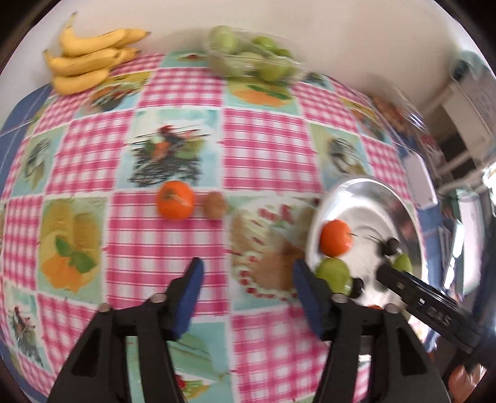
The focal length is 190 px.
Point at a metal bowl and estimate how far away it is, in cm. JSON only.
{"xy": [365, 203], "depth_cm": 23.2}
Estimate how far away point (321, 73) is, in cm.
34.2
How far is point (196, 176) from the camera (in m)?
0.195
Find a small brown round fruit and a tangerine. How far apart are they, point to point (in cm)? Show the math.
Small brown round fruit: pixel (214, 205), depth: about 17.0 cm
Tangerine: pixel (176, 196), depth: about 15.1 cm
Gap in the image plane: about 3.0 cm
Depth gap = 17.0 - 15.1 = 1.9 cm
Distance = sqrt(gap in the image plane^2 + depth gap^2) = sqrt(3.0^2 + 1.9^2) = 3.6 cm
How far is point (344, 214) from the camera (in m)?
0.220
